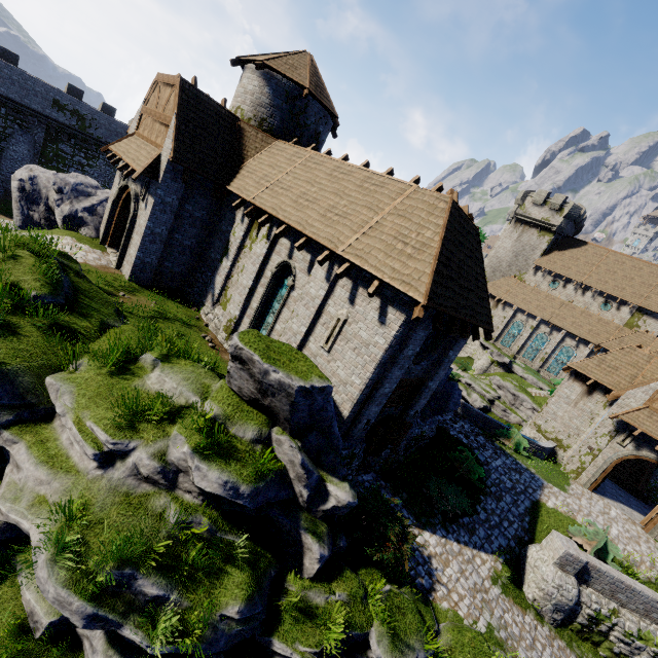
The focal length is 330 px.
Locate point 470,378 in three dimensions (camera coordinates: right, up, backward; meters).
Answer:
(13.43, -4.74, -31.27)

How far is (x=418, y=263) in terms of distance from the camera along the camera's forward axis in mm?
9430

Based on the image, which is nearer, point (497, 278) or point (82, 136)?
point (82, 136)

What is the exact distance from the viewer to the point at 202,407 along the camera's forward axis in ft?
27.3

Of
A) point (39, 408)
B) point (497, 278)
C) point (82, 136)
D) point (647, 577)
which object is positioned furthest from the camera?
point (497, 278)

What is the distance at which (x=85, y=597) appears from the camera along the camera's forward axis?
19.5 feet

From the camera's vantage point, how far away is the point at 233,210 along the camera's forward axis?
15.9 m

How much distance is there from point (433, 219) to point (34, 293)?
39.1ft

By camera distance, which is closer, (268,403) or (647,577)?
(268,403)

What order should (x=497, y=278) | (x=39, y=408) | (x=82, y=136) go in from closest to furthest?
(x=39, y=408), (x=82, y=136), (x=497, y=278)

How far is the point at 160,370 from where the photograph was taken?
8.80m

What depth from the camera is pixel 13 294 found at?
29.6ft

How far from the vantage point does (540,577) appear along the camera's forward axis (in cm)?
1293

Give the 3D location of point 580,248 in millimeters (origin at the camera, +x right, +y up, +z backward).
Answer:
(33022, 10602, -43219)

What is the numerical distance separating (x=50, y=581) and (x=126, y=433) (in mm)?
2656

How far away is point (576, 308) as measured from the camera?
3959 centimetres

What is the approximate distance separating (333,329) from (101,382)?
6633 millimetres

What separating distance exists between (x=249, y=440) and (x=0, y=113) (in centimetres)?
4065

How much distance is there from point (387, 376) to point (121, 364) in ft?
25.0

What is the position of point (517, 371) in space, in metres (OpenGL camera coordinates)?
(21.45, -4.85, -37.41)

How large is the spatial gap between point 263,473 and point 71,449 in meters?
4.28

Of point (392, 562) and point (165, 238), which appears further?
point (165, 238)

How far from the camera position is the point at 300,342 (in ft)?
39.0
